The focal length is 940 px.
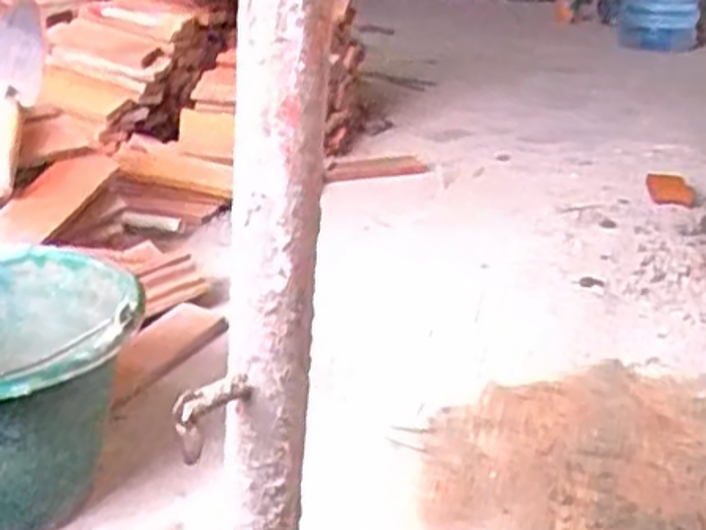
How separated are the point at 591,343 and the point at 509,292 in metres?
0.176

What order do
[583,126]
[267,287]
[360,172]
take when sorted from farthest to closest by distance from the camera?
[583,126], [360,172], [267,287]

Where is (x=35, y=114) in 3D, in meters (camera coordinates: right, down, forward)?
(-0.402, -0.191, 1.185)

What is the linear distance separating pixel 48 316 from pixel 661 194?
44.45 inches

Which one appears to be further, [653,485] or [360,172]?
[360,172]

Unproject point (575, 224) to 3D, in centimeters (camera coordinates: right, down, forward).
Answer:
(36.1, -6.5, 152.3)

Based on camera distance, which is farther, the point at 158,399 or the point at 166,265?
the point at 166,265

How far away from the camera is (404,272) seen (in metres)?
1.440

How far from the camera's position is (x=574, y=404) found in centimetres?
98.2

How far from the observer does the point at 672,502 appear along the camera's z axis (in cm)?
83.0

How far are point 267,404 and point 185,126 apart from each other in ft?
4.424

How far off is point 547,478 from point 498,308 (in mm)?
429

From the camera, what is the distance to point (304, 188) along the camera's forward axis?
0.455 meters

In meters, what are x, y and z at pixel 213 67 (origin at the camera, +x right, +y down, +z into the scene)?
(-0.261, -0.370, 1.748)

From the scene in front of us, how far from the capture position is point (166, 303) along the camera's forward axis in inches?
45.60

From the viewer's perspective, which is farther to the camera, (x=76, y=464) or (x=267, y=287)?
(x=76, y=464)

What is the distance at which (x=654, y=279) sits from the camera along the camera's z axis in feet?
4.209

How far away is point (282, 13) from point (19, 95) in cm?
87.6

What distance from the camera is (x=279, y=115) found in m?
0.434

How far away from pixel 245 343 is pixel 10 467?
1.007 ft

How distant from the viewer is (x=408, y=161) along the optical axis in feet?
5.594

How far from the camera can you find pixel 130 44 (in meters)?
1.846

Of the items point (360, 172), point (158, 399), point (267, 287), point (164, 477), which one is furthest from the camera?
point (360, 172)
